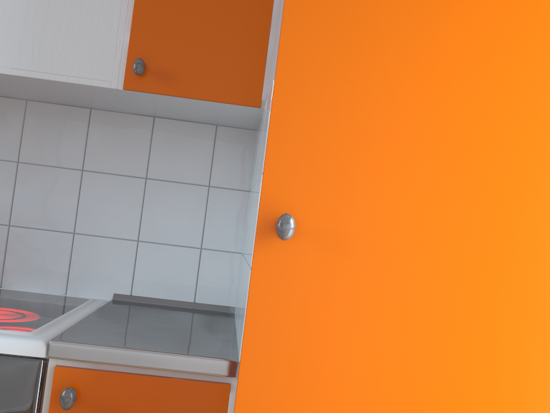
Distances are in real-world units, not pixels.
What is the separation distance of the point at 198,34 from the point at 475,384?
3.36ft

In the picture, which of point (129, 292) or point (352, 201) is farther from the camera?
point (129, 292)

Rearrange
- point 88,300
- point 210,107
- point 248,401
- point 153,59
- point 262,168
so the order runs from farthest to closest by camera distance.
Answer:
point 88,300, point 210,107, point 153,59, point 262,168, point 248,401

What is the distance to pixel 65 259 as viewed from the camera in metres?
1.85

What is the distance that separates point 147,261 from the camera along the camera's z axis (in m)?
1.87

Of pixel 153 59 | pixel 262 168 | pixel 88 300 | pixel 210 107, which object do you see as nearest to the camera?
pixel 262 168

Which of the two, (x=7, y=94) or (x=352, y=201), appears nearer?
(x=352, y=201)

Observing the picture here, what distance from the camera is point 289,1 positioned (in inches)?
38.9

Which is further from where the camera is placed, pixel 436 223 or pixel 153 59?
pixel 153 59

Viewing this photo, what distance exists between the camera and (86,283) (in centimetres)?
186

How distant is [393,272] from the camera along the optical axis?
3.18 feet

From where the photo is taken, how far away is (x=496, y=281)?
0.97 metres

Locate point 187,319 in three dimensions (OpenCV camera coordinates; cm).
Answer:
(-23, 29, 165)

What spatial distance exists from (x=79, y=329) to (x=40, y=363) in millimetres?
147

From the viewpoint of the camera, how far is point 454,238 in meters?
0.97

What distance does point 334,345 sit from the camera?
3.17 ft

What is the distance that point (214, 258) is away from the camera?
6.19ft

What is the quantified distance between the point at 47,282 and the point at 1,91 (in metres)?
0.56

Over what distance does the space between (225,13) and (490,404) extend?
1.06 metres

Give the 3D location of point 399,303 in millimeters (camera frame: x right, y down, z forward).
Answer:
(190, 148, 967)

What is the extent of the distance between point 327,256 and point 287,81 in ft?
0.91

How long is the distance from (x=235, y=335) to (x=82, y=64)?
29.5 inches

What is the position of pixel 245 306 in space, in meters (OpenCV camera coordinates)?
(-0.06, 0.20, 1.24)
